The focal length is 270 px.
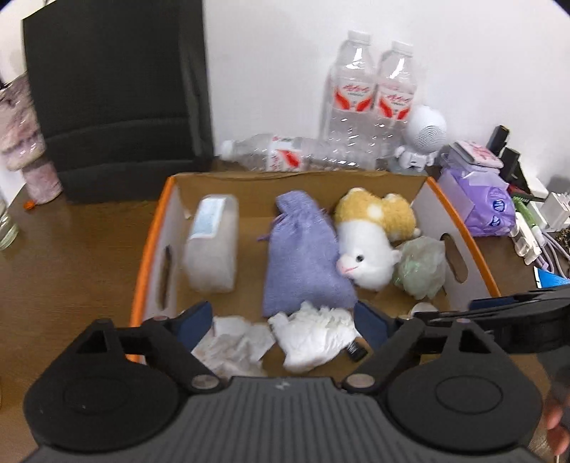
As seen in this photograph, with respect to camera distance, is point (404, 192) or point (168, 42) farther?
point (404, 192)

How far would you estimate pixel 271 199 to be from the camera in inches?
12.50

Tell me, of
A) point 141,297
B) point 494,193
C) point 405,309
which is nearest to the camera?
point 141,297

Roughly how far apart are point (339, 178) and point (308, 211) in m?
0.063

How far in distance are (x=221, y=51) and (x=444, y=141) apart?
37.4 centimetres

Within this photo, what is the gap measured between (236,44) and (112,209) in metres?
0.302

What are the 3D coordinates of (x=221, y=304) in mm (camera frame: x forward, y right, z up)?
(258, -64, -66)

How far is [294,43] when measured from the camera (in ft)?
0.998

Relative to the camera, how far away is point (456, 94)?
35.4 cm

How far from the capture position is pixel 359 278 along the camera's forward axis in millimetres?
255

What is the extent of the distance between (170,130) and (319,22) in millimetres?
253

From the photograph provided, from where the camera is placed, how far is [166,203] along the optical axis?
251mm

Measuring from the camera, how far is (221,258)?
0.771 ft

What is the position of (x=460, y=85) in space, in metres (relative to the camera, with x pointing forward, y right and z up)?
(0.337, 0.314, 0.274)

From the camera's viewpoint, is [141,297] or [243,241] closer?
[141,297]

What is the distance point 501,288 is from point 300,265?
0.307 metres

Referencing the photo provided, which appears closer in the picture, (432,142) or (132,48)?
(132,48)

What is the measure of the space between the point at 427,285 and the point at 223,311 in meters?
0.209

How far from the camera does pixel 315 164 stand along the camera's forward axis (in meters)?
0.347

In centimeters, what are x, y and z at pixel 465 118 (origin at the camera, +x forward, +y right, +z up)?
(38.8, 35.1, 23.5)

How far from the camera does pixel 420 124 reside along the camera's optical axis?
0.348 metres

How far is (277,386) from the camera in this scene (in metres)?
0.058

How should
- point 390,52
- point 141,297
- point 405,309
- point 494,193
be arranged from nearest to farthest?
point 141,297
point 405,309
point 390,52
point 494,193
